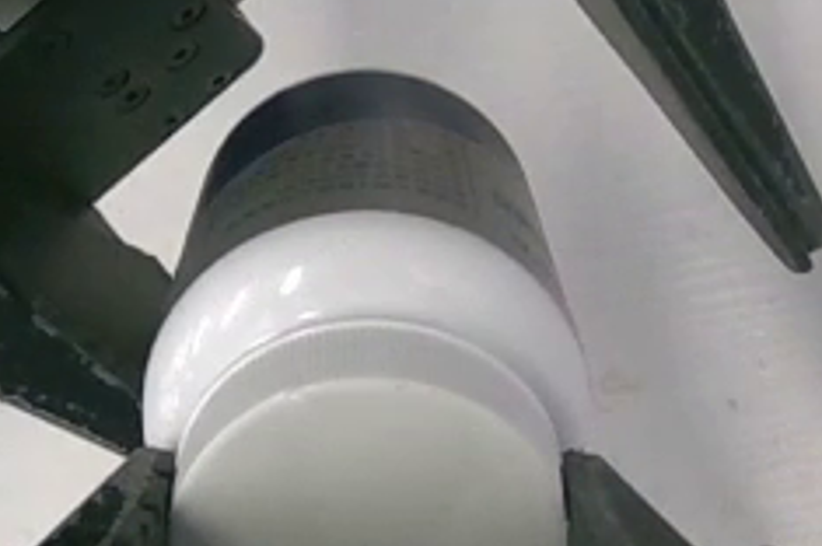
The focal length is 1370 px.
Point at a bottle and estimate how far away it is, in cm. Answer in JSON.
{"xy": [369, 393], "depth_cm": 12.6}
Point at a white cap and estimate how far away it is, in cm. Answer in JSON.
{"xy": [369, 516], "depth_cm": 13.0}
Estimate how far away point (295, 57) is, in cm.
37.8
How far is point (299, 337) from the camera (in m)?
0.134
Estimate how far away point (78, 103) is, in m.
0.196
